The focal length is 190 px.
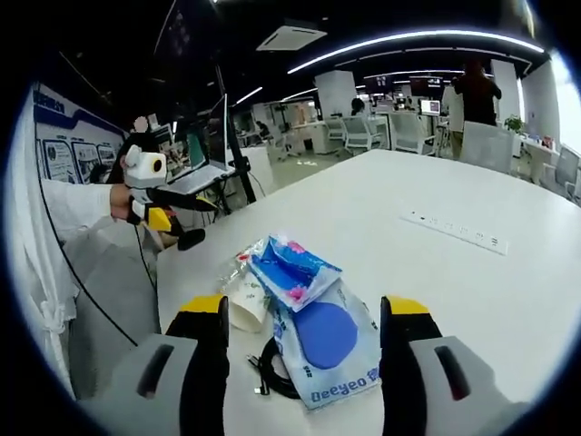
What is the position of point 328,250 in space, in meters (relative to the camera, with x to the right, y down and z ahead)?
(0.057, 0.076, 0.380)

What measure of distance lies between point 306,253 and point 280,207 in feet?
0.96

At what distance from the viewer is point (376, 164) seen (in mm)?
785

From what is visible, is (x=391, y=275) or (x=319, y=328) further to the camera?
(x=391, y=275)

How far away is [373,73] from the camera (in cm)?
406.1

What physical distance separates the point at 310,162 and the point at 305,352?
3.87m

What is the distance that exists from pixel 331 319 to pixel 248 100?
6.06 m

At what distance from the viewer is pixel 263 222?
541mm

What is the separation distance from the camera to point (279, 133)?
16.748 feet

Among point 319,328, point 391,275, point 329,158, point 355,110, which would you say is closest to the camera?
point 319,328

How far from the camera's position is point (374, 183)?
612 mm

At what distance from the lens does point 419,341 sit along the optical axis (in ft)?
0.15

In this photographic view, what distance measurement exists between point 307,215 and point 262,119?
5.50m

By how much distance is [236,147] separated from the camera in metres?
0.69

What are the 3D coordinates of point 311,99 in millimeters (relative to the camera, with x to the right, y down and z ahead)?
(365, -3426, 5078)

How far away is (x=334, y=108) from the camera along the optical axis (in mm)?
4797

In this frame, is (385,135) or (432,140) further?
(385,135)

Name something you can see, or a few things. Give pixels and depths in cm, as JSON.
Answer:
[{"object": "stand", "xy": [244, 176], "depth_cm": 75.3}, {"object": "flush socket strip", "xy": [454, 229], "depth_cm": 32.4}, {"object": "wipes pack", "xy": [327, 341], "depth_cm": 19.3}]
